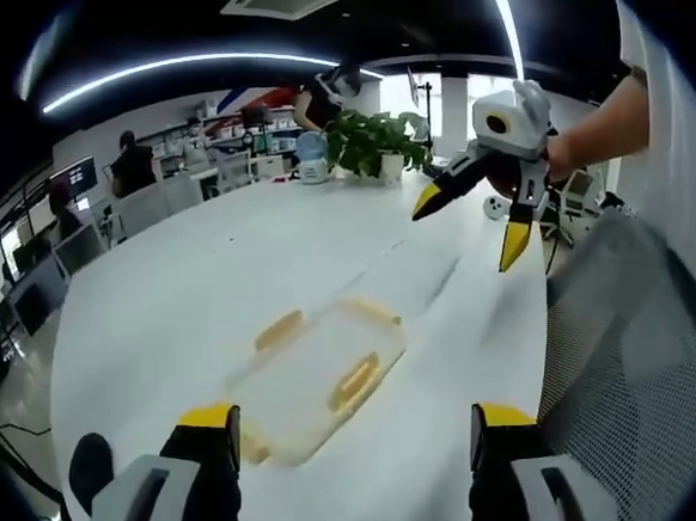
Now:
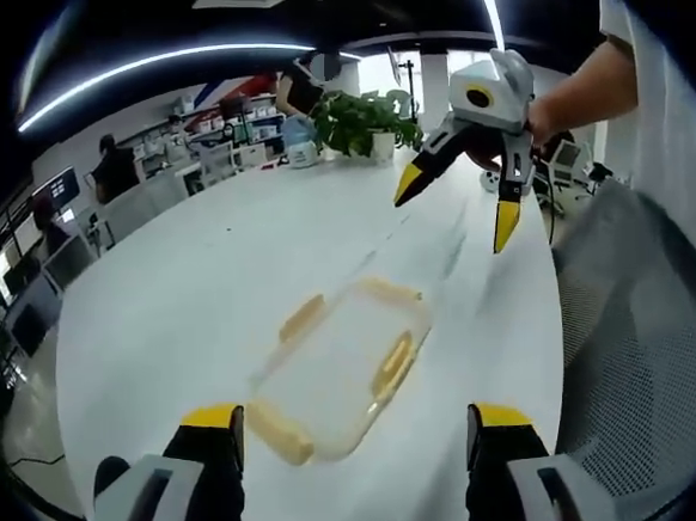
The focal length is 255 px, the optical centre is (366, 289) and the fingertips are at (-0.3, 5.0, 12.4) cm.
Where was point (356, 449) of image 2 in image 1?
[313, 457]
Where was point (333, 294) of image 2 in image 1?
[317, 309]
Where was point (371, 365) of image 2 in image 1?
[337, 381]
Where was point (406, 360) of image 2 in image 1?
[369, 381]
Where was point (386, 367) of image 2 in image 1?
[344, 386]
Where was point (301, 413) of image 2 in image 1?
[265, 418]
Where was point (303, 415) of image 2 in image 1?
[263, 420]
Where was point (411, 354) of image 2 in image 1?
[377, 375]
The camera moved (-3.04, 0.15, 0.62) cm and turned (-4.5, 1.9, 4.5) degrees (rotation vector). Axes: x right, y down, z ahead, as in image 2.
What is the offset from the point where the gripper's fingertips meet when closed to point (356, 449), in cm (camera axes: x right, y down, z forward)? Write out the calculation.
In image 1: (313, 457)
Lens distortion: too large to triangulate
Depth ≈ 15.8 cm
Right of the camera ≈ -0.7 cm
Down from the camera ≈ 11.6 cm
Offset = (right, down, depth) - fingertips = (-0.7, 11.6, 15.8) - (-0.3, 5.0, 12.4) = (-0.4, 6.6, 3.4) cm
Between the fingers? no
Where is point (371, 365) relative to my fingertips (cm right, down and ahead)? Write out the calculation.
In image 1: (337, 381)
Lens distortion: small
Corrected for the turn = (337, 381) rotated by (4.5, -1.9, -4.5) degrees = (336, 362)
Disparity in x = 336 - 371 = -35 px
Pixels from centre = 336 - 366 = -30 px
Depth = (focal length × move right - pixels from centre × move ahead) / disparity = (255 × (-3.04) - (-30) × 0.62) / (-35) = (-775.2 - (-18.6)) / (-35) = -756.6 / (-35) = 21.6 cm
Right of the camera ≈ 0.4 cm
Down from the camera ≈ 6.6 cm
Offset = (right, down, depth) - fingertips = (0.4, 6.6, 21.6) - (-0.3, 5.0, 12.4) = (0.7, 1.6, 9.2) cm
Between the fingers? no
